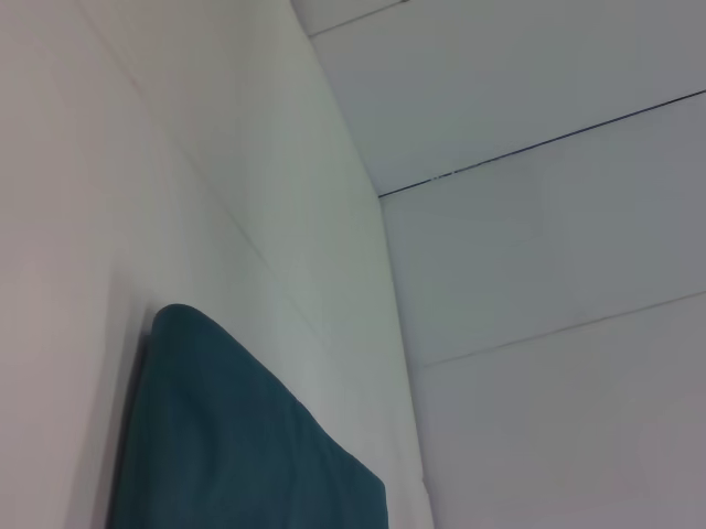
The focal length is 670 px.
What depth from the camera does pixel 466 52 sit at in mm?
1080

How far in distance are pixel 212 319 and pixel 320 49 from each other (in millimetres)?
741

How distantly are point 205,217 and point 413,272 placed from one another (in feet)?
2.567

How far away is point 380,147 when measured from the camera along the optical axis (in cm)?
121.5

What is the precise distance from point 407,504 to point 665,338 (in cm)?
45.2

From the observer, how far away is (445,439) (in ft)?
3.360

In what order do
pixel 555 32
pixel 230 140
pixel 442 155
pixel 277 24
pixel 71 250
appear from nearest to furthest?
pixel 71 250, pixel 230 140, pixel 277 24, pixel 555 32, pixel 442 155

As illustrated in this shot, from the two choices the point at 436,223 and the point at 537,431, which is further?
the point at 436,223

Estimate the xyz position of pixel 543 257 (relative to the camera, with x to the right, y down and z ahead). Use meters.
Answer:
(0.327, -0.020, 1.119)

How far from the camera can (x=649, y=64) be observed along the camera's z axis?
1127 mm

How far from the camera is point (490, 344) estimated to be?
3.530 feet

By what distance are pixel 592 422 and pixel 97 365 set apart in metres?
0.821

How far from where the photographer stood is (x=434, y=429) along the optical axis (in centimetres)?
103.8

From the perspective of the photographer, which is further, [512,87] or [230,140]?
[512,87]

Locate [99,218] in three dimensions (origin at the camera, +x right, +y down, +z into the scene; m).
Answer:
(-0.119, -0.024, 0.327)

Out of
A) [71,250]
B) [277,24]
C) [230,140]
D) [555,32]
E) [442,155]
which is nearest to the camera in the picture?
[71,250]

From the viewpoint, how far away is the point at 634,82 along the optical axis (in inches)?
45.28

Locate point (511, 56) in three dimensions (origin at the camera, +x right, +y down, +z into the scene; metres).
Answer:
(0.267, -0.344, 1.092)

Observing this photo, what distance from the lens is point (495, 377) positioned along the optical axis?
3.425 feet

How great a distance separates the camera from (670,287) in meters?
1.010

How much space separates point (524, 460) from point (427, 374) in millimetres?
204

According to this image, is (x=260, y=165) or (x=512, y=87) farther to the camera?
(x=512, y=87)

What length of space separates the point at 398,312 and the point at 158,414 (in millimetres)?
883
